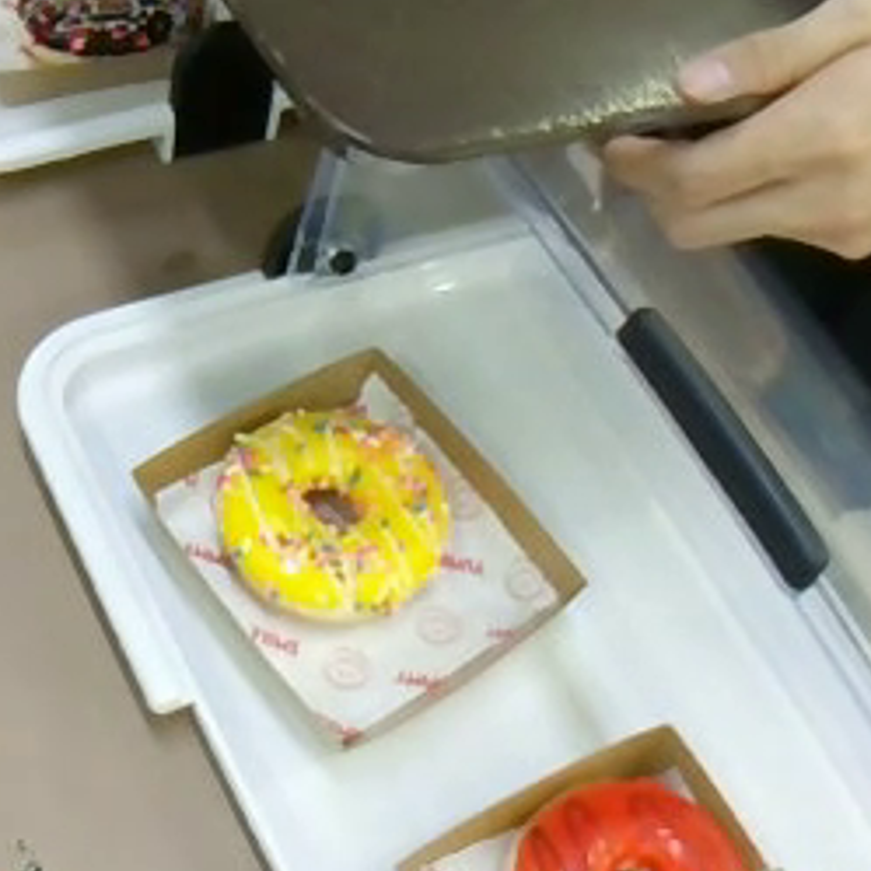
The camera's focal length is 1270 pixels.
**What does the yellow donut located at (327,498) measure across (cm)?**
Around 9 centimetres

